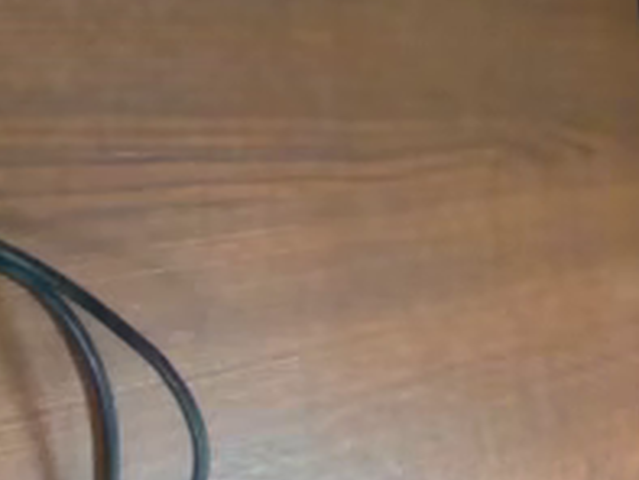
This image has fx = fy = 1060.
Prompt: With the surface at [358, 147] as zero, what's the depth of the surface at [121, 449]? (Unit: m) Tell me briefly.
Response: -0.115 m.

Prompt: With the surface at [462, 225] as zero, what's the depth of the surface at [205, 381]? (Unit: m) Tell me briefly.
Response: -0.135 m.

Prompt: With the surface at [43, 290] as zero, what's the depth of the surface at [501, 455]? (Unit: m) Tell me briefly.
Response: 0.190 m.

